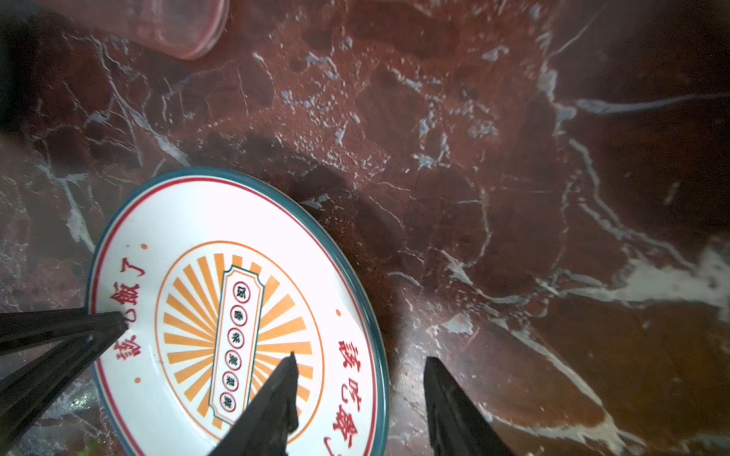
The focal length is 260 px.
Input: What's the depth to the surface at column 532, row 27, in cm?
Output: 10.6 centimeters
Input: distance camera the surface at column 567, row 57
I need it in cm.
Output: 10.3 centimeters
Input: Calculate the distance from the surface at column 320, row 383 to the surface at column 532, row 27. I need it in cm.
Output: 18.6 centimeters
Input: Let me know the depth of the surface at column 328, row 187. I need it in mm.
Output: 138 millimeters
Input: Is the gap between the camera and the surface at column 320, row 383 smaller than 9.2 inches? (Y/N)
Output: Y
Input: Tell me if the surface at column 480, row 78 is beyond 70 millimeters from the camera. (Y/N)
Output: Y
